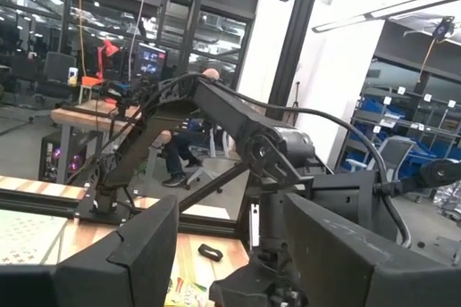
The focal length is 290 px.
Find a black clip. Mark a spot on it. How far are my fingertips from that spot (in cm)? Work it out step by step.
Where the fingertips would meet: pixel (234, 206), depth ≈ 11.0 cm
Black clip: pixel (208, 252), depth ≈ 67.4 cm
Forward = object depth - fingertip depth = 67.4 - 11.0 = 56.4 cm
Right of the fingertips ≈ -0.7 cm
Down from the fingertips ≈ 20.4 cm
Distance = √(forward² + right² + down²) = √(56.4² + (-0.7)² + 20.4²) = 60.0 cm
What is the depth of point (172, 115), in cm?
51.0
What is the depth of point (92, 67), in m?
3.991
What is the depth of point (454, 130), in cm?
442.2
